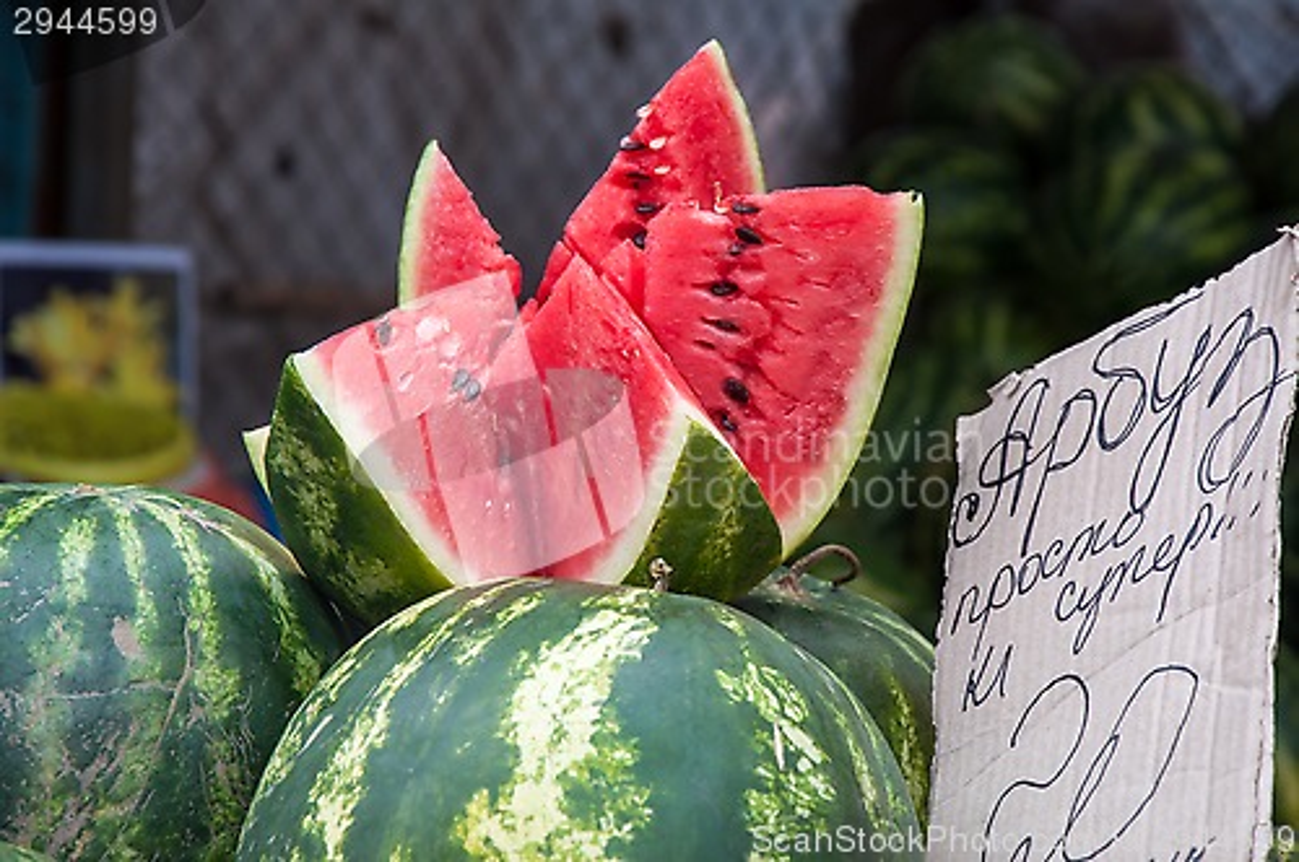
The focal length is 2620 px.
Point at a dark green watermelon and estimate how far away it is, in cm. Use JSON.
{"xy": [993, 81], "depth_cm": 279.1}
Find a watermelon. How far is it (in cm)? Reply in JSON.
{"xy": [617, 362], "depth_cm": 116.2}
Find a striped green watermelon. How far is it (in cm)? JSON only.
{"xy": [861, 658], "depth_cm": 116.7}
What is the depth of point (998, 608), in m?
1.14
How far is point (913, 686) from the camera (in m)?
1.18
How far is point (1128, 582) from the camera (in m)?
1.08
